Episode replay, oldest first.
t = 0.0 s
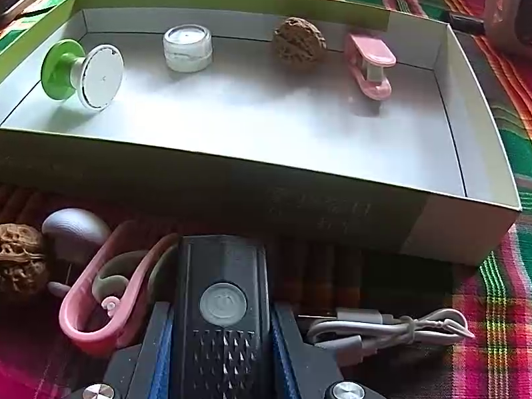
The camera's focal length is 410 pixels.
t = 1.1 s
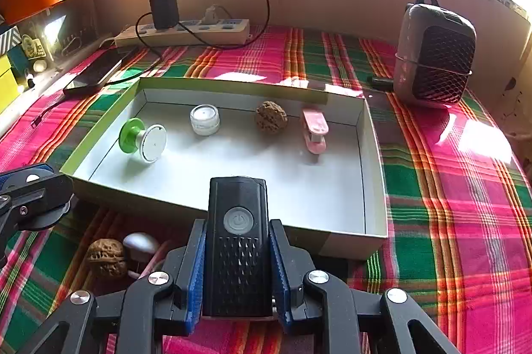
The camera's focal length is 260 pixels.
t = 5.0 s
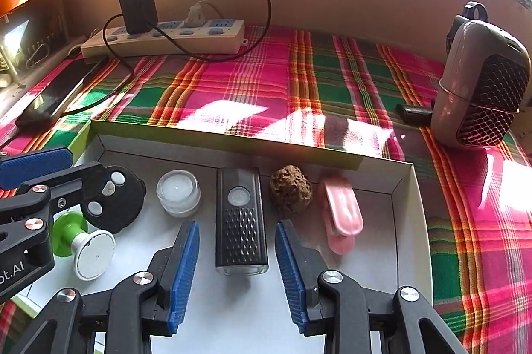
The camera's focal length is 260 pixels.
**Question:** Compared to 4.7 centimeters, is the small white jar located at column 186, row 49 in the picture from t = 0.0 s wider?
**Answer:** No

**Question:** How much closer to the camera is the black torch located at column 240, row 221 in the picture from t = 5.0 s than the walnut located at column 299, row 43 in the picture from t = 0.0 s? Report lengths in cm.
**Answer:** 6.3 centimeters

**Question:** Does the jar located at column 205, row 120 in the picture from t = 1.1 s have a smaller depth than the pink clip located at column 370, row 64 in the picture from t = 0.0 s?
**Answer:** No

